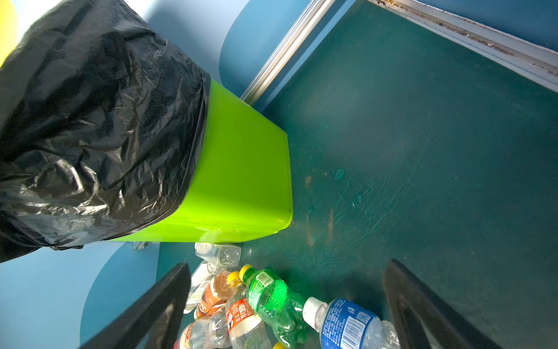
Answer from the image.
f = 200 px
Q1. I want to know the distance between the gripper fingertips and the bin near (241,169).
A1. 10.2 in

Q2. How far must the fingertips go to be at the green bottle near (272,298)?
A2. 10.2 in

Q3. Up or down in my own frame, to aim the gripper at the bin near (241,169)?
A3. down

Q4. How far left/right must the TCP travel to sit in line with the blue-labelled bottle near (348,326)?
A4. 3.0 in to the right

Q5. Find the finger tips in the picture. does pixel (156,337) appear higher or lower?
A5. lower

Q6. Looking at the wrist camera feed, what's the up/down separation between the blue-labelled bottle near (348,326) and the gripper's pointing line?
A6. 6.5 in down

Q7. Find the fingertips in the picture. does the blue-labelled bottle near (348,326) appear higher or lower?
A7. lower

